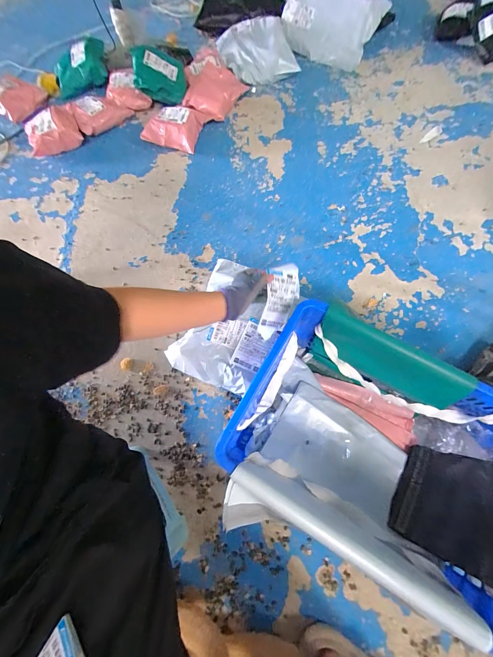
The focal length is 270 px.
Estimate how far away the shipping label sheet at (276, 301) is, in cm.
60.6
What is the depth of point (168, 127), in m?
1.03
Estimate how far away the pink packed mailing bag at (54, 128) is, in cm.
108.7
